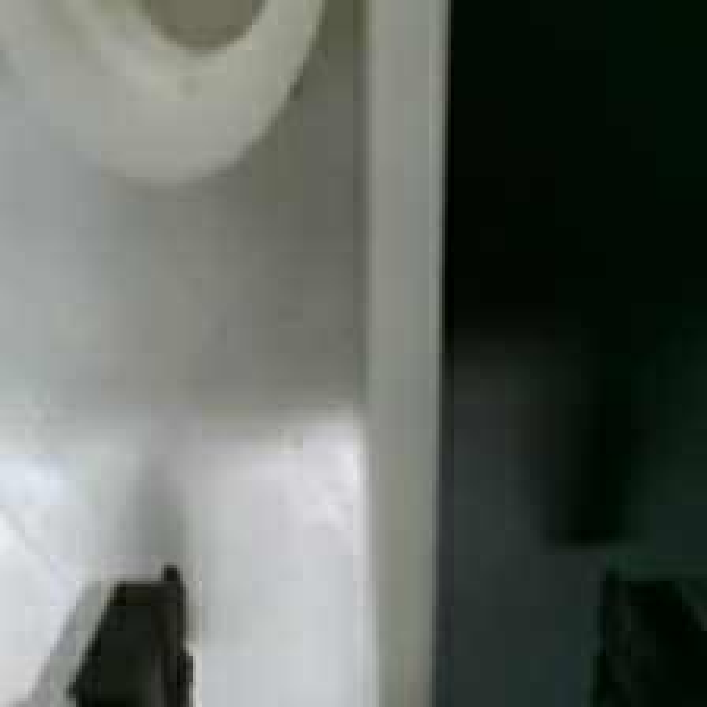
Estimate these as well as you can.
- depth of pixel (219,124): 7 cm
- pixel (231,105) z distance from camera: 7 cm
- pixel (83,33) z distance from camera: 7 cm
